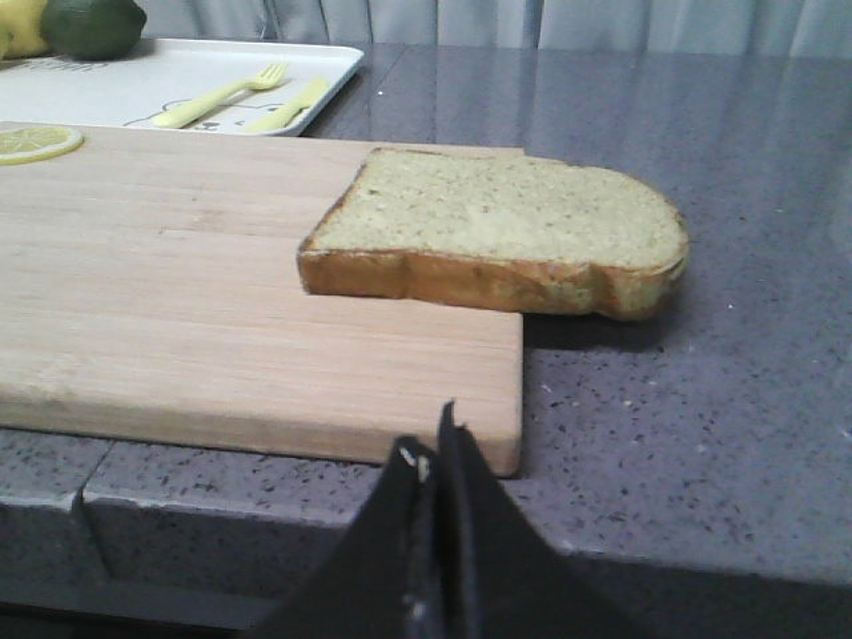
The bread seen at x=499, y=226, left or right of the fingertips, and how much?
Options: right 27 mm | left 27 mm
right 27 mm
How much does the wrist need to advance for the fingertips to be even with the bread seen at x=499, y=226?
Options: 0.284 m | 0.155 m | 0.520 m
0.155 m
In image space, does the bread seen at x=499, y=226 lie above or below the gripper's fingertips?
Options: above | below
above
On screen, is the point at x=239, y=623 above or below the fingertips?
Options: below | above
below
